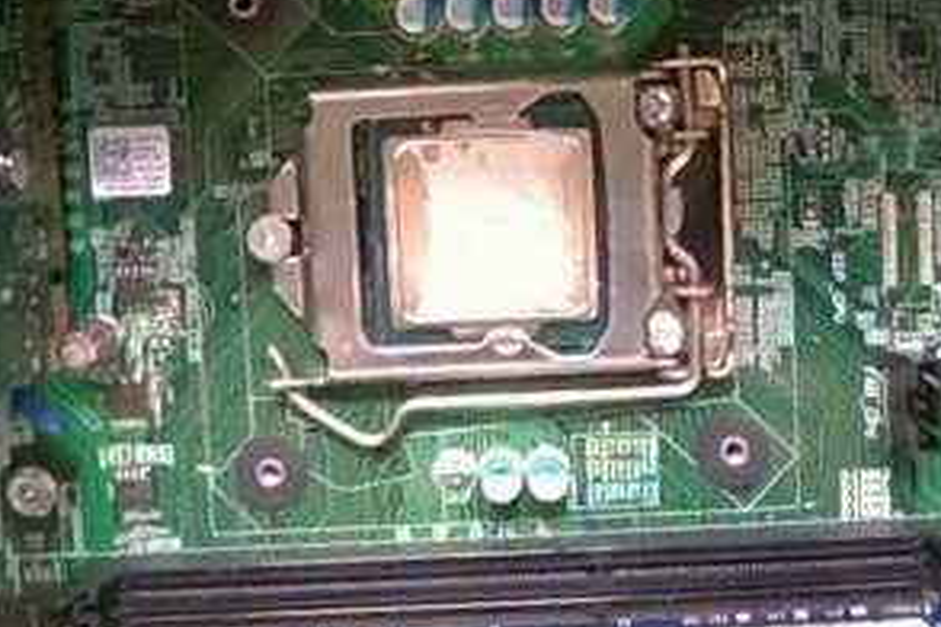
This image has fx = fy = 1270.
Operator: Quick check: width of the processor socket at (516,235), in centimetres? Return JSON.
Robot: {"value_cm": 5.1}
Operator: how long is the processor socket at (516,235)
In centimetres, please. Return JSON.
Robot: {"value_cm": 7.3}
Operator: If I'm looking through this camera, how far away is the motherboard at (334,39), in centimetres? Return JSON.
Robot: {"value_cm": 20.0}
Operator: what is distance of the processor socket at (516,235) to the camera
In centimetres, please. Return JSON.
Robot: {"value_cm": 19.8}
